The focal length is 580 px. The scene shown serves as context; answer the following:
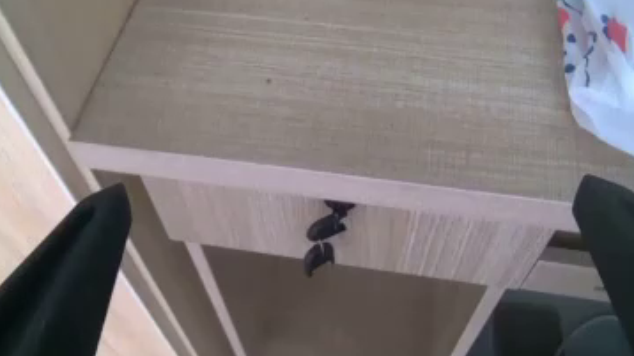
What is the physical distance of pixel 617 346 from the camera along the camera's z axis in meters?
0.97

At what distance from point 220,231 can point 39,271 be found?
0.35m

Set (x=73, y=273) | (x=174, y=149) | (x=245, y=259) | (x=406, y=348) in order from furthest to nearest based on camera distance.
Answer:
(x=406, y=348)
(x=245, y=259)
(x=174, y=149)
(x=73, y=273)

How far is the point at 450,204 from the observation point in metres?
0.34

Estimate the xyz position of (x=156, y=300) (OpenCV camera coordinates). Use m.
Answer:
(-0.155, 0.119, 0.553)

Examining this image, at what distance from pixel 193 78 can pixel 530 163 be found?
21.7cm

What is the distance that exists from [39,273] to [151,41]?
33.8cm

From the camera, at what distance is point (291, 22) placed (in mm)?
420

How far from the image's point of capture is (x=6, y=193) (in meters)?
0.40

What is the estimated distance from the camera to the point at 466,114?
0.37 meters

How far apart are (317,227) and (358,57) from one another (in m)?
0.12

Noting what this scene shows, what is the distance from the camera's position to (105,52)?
398mm

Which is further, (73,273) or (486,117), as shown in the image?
(486,117)

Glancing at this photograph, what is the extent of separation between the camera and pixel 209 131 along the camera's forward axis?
1.186ft

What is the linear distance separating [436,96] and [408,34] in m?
0.06

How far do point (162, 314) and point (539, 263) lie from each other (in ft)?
1.18

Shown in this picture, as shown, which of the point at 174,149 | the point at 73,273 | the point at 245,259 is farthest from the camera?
the point at 245,259

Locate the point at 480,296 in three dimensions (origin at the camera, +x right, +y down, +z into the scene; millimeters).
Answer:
(149, 109, 530)

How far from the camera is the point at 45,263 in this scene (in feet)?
0.32

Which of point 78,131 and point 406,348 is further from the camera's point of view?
point 406,348

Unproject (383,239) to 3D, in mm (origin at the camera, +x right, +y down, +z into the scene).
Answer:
(48, 46, 421)

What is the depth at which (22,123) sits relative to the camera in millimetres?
329

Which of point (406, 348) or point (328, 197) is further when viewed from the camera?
point (406, 348)
